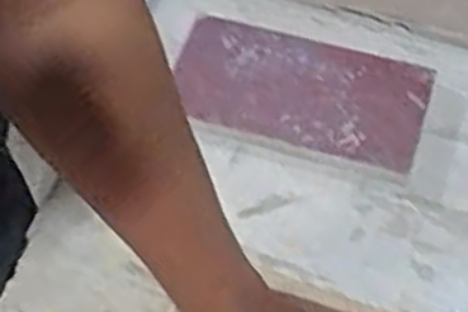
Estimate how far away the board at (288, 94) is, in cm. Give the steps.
Edge pixels: (176, 59), (423, 122)
Actual size ≈ 19.4 cm
Apparent size = sqrt((423 - 176)^2 + (122 - 59)^2) = 255 px
Focal length ≈ 820 px
Depth = focal length * actual size / apparent size = 820 * 19.4 / 255 = 62.4 cm
